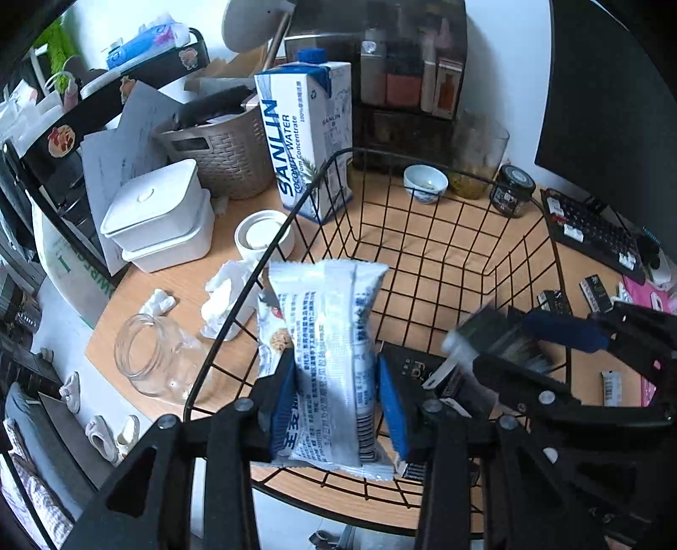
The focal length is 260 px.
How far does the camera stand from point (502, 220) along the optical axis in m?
0.332

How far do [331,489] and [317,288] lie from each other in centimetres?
18.7

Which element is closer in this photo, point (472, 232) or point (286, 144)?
point (286, 144)

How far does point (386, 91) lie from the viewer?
271mm

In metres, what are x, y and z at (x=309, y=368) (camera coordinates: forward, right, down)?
(0.103, -0.011, 0.033)

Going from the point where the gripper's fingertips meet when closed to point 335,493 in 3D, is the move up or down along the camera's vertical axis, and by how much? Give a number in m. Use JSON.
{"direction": "down", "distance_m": 0.144}

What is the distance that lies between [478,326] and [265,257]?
130 millimetres

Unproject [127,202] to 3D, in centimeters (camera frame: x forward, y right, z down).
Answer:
(24.1, -26.8, -11.0)

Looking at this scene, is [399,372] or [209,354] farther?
[209,354]

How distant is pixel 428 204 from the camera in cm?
34.8

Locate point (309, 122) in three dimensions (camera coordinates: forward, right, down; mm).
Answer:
(208, -24, -155)

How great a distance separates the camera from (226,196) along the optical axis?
1.189 feet

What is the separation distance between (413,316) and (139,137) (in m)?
0.452

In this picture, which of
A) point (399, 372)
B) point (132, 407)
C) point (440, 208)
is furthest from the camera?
point (440, 208)

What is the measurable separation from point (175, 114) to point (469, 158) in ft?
1.310

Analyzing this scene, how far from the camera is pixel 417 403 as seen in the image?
79 millimetres

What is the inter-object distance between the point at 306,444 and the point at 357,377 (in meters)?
0.041

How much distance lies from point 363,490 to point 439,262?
0.844 feet

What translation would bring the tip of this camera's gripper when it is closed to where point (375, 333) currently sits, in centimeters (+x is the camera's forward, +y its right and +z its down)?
(12.1, 3.9, 1.1)

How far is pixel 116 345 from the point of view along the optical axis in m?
0.159

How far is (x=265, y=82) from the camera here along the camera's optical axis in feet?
0.619

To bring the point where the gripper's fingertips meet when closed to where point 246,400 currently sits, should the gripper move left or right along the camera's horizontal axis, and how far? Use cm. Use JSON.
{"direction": "left", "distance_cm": 3.0}

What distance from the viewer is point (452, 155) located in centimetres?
31.2

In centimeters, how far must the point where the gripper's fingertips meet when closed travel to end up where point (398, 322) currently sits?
14.1

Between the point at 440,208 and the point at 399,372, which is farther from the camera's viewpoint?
the point at 440,208

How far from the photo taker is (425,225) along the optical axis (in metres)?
0.326

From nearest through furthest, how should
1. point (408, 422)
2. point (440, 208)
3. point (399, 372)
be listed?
1. point (408, 422)
2. point (399, 372)
3. point (440, 208)
